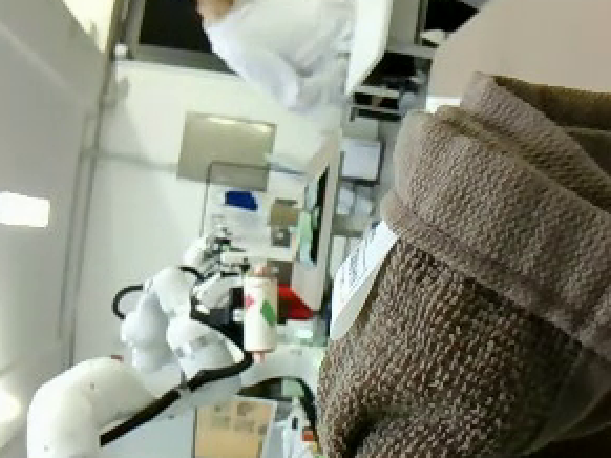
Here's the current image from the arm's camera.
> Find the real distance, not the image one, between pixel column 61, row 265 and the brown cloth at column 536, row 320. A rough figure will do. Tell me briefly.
approx 611 cm
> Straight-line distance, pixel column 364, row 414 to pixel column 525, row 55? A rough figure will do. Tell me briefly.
It's about 76 cm.
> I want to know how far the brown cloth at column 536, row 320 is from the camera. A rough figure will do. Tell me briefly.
Its depth is about 11 cm.
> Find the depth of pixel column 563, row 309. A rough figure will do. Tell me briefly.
Somewhere near 10 cm.
